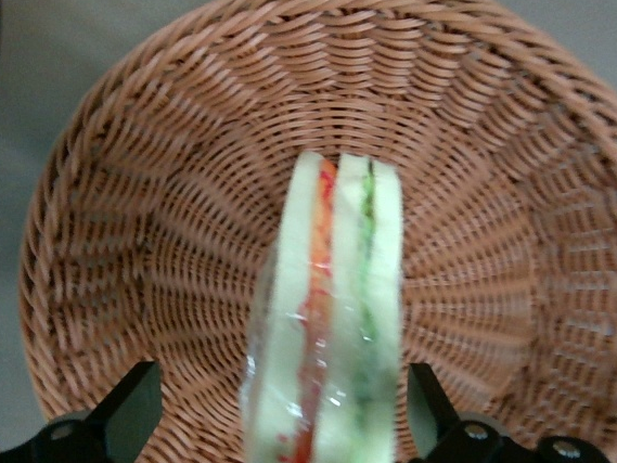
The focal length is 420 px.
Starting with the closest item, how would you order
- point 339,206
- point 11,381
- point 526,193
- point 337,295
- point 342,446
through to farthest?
point 342,446 → point 337,295 → point 339,206 → point 526,193 → point 11,381

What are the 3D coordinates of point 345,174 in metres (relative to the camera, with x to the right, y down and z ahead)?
(0.017, -0.026, 0.190)

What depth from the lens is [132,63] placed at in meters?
0.176

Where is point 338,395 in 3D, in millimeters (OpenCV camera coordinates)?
(10, 54, 139)

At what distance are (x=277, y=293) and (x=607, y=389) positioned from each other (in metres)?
0.164

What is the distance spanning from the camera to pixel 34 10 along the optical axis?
0.229m

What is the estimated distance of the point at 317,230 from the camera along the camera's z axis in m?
0.171

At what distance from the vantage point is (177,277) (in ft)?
0.759

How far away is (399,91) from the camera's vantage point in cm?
20.7

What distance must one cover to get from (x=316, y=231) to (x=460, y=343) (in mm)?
115

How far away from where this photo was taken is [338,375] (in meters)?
0.142

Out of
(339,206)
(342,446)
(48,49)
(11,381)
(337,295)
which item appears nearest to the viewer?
(342,446)

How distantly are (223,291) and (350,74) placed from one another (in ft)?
0.425

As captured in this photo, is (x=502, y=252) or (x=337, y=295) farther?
(x=502, y=252)

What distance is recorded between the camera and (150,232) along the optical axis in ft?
0.755

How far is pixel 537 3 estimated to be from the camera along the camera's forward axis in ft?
0.697

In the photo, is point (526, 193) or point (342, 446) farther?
point (526, 193)

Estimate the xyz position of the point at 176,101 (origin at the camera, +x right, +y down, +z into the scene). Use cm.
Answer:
(-6.1, -6.0, 19.5)

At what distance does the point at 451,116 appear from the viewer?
0.678 feet

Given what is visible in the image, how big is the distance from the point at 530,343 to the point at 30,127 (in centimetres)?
30.1

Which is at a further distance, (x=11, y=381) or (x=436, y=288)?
(x=11, y=381)

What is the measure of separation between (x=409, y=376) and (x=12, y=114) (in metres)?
0.250

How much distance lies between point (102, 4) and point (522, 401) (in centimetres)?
31.1
